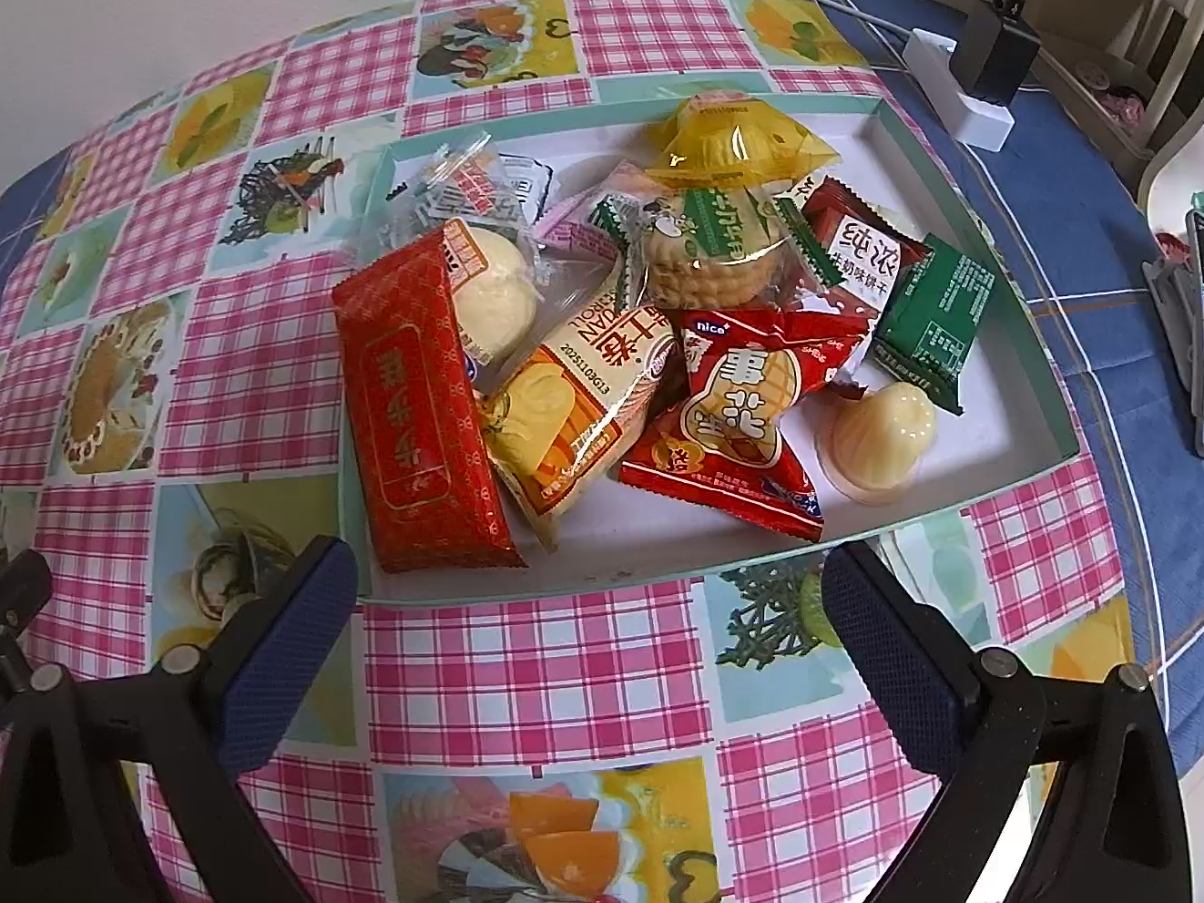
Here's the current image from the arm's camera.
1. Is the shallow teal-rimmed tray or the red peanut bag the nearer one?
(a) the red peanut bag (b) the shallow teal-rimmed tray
a
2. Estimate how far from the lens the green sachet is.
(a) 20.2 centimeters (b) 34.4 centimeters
a
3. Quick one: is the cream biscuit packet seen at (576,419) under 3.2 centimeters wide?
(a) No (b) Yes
a
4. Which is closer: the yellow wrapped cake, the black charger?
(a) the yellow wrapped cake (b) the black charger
a
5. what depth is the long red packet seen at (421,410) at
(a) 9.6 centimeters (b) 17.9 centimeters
b
